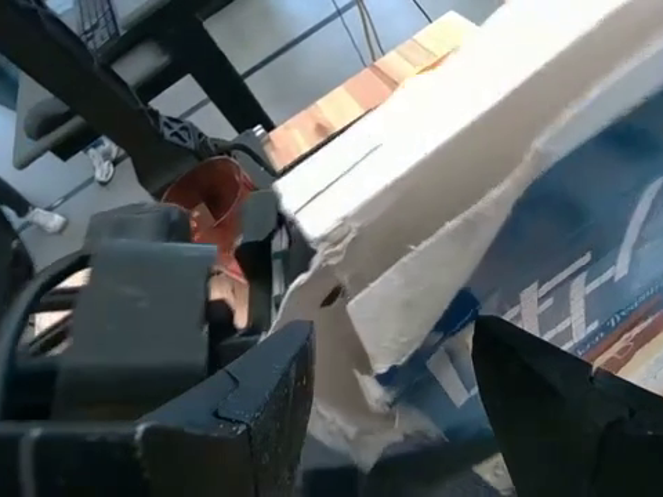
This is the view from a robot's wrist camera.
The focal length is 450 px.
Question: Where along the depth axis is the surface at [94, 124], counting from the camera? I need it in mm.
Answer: 382 mm

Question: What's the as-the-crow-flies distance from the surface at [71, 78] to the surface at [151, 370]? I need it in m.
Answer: 0.327 m

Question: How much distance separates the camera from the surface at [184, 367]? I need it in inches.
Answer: 4.4 in

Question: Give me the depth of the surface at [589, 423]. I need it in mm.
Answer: 62 mm

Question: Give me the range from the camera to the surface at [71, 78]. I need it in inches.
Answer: 13.8 in

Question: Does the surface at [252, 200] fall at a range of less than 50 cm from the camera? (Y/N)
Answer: Y

